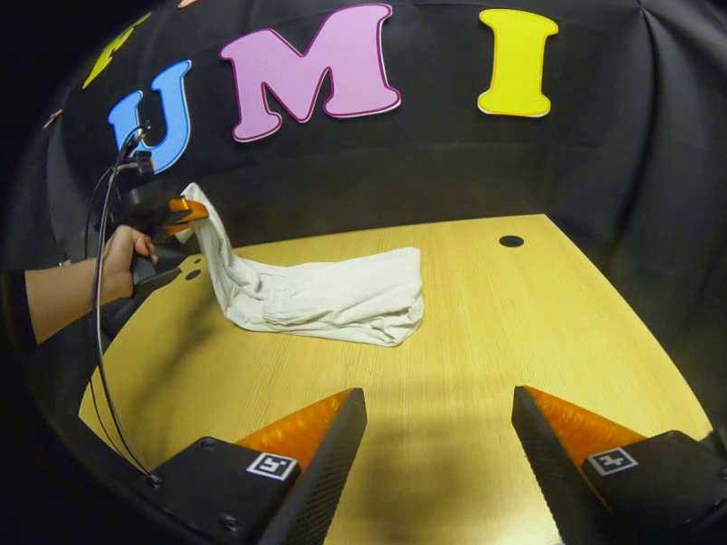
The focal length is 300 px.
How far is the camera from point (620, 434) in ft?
0.20

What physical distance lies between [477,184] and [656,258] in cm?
48.6

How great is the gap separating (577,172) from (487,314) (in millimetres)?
481

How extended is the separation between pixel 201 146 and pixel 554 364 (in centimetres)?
83.7

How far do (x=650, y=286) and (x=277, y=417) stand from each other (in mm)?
815

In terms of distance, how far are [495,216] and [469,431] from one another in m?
0.59

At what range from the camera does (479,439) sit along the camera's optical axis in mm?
244

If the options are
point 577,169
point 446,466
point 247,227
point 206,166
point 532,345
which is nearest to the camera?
point 446,466

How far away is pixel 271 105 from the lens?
0.49m

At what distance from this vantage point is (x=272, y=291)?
0.57m

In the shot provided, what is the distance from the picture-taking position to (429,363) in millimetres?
358

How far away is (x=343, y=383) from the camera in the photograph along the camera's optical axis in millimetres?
362

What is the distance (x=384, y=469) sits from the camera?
0.795ft

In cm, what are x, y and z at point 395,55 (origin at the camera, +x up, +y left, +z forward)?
(45.2, -2.7, 39.3)

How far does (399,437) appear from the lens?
27.5 centimetres

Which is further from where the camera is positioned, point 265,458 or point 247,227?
point 247,227

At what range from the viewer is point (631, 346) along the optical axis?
0.26 meters

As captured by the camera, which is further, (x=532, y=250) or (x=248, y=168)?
(x=248, y=168)

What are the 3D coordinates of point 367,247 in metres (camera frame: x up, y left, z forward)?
(0.067, -0.008, 0.681)

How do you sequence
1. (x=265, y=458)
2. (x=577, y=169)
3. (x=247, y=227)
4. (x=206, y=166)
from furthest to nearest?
(x=247, y=227), (x=206, y=166), (x=577, y=169), (x=265, y=458)

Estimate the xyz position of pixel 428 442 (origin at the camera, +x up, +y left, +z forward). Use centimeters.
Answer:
(-20.9, -5.8, 25.9)

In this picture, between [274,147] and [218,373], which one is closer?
[218,373]

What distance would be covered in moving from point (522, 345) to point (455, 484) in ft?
0.74
